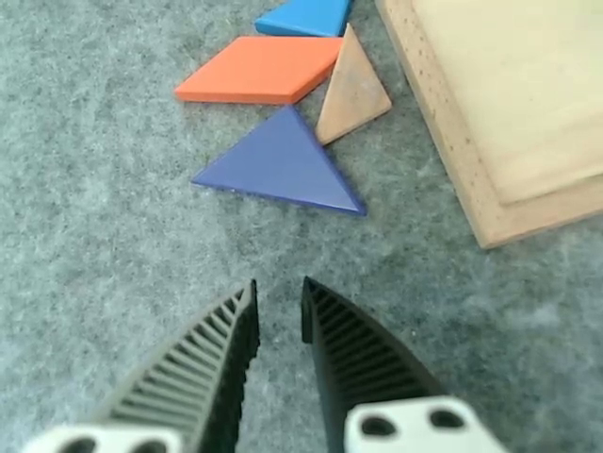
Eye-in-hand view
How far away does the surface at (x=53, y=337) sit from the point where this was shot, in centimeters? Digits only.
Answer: 16.4
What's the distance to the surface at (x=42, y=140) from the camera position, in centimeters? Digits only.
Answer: 18.8
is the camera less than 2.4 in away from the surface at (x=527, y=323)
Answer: No
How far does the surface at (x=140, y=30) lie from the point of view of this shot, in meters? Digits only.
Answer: 0.193
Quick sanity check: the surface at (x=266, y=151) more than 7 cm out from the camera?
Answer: Yes
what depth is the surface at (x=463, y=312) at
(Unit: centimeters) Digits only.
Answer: 14.3
